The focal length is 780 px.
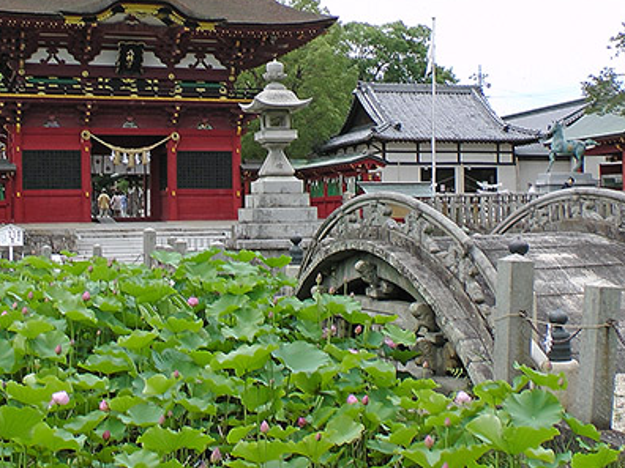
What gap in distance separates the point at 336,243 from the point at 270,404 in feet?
15.7

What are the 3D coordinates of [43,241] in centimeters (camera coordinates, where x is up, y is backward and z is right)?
(-16, -1613, -568)

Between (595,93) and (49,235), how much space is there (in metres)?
14.7

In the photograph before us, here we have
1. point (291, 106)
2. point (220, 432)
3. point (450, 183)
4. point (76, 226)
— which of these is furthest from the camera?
point (450, 183)

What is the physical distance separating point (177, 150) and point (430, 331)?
14.8m

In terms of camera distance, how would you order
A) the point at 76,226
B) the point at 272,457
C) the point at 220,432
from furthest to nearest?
the point at 76,226, the point at 220,432, the point at 272,457

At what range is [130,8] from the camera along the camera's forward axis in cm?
1928

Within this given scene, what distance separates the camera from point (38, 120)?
19.5m

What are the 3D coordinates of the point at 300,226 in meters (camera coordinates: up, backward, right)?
(0.13, -12.81, -0.20)

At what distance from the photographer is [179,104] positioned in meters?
20.3

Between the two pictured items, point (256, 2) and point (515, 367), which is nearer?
point (515, 367)

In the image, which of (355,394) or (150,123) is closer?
(355,394)

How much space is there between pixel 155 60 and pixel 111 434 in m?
18.8

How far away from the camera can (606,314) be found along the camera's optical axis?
14.5 ft

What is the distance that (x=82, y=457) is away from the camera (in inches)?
131

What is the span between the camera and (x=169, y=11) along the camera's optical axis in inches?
761

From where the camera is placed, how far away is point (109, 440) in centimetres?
348

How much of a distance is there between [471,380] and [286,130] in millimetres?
8124

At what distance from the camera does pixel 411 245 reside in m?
7.30

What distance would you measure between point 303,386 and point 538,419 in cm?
128

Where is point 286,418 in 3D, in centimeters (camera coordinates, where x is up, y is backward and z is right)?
(-95, -401, -14)

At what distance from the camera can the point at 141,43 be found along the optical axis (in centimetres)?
2048

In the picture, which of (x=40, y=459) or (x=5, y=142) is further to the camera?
(x=5, y=142)
